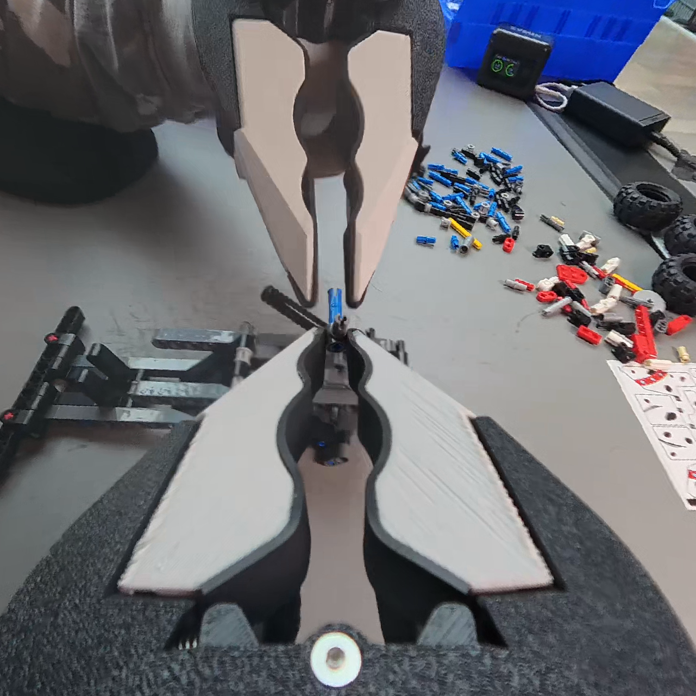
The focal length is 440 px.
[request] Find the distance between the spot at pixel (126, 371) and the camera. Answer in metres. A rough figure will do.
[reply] 0.22
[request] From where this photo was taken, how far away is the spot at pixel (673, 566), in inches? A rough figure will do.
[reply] 9
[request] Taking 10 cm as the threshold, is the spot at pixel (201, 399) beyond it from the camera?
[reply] yes
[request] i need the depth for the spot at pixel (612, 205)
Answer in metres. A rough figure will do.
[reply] 0.45
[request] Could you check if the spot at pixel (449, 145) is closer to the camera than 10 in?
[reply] no
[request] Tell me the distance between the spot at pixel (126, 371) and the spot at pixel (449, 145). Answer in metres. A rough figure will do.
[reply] 0.41
